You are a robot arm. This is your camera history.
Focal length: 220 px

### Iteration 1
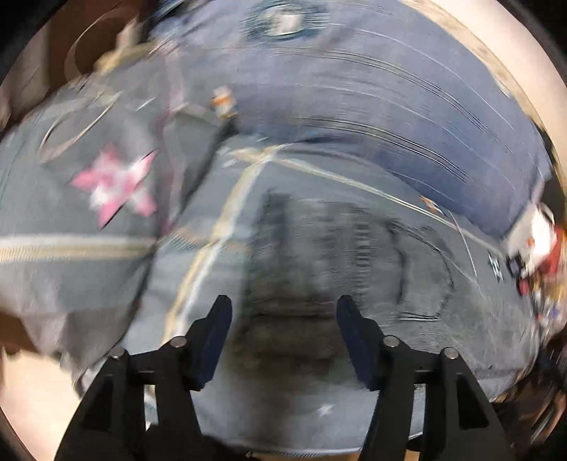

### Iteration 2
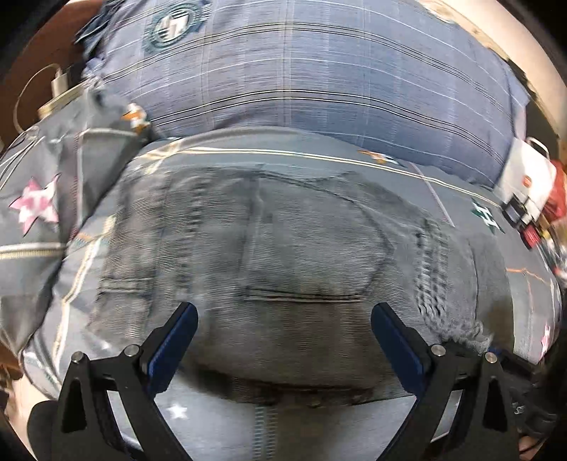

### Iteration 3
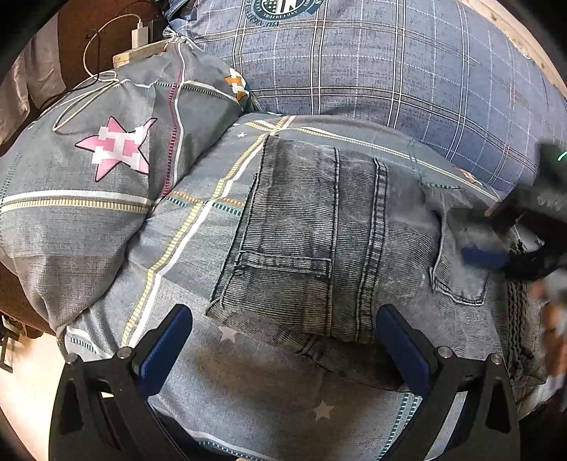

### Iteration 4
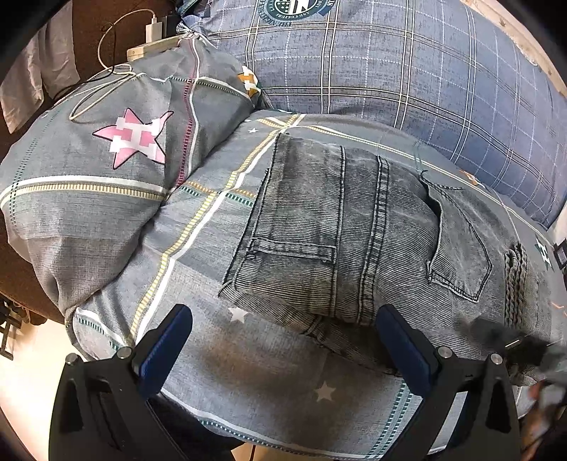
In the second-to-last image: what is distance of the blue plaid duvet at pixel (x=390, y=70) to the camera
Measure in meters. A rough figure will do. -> 0.28
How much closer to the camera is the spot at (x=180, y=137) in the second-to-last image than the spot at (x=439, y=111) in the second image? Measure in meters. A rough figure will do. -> 0.11
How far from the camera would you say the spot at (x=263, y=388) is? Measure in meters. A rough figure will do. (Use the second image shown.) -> 0.13
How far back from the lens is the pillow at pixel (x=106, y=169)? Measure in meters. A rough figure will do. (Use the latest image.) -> 0.15
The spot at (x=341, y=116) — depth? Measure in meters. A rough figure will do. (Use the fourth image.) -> 0.35
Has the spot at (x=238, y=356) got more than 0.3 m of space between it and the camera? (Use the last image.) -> nope
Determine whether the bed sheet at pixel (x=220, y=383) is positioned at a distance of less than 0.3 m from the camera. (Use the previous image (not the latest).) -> yep
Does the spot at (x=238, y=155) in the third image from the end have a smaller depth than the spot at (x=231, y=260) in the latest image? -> nope
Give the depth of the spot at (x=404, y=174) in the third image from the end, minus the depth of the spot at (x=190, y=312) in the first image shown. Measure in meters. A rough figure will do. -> 0.15
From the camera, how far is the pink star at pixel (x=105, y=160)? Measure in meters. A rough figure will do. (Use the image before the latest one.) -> 0.15
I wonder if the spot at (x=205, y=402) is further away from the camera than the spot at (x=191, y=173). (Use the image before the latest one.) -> nope
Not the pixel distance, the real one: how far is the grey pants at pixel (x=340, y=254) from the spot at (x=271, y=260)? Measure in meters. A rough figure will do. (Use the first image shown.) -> 0.07
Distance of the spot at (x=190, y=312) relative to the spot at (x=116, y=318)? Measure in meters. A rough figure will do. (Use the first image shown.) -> 0.07
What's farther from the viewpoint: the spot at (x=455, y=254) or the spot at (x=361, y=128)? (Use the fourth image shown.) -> spot at (x=361, y=128)
